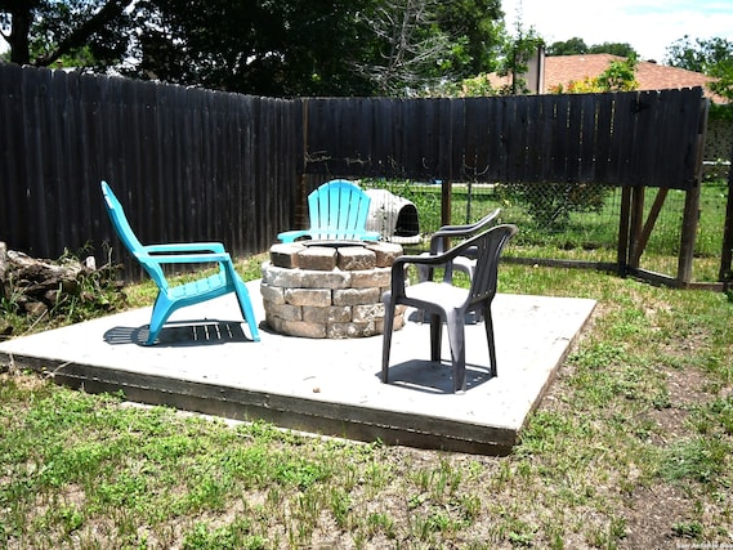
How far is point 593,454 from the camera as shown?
11.1 ft

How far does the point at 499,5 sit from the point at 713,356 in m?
33.4

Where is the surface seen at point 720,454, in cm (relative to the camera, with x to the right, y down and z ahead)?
(165, 84, 335)

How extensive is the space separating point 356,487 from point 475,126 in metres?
6.46

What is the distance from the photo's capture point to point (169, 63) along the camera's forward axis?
768 inches

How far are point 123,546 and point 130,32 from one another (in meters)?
19.1

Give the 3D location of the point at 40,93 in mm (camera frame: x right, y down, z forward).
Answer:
(-2791, -1556, 6211)

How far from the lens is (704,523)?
2778mm

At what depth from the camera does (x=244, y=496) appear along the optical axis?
9.87ft

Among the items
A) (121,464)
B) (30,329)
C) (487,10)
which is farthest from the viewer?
(487,10)

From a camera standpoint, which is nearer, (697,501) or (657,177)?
(697,501)

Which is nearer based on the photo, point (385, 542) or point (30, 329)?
point (385, 542)

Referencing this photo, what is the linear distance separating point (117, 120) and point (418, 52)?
15.4 meters

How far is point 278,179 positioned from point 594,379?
608 centimetres

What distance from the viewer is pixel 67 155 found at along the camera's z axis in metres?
6.49

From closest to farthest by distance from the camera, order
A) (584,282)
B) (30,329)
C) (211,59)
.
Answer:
(30,329), (584,282), (211,59)

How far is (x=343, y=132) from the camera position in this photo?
952cm

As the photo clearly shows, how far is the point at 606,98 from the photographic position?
8.05m

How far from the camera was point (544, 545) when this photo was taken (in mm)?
2638

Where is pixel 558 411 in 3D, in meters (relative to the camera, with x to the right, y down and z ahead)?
(1.05, 0.74, 3.92)

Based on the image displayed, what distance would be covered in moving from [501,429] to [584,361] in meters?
1.73

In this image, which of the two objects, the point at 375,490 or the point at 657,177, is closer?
the point at 375,490

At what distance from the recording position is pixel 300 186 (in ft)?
32.8
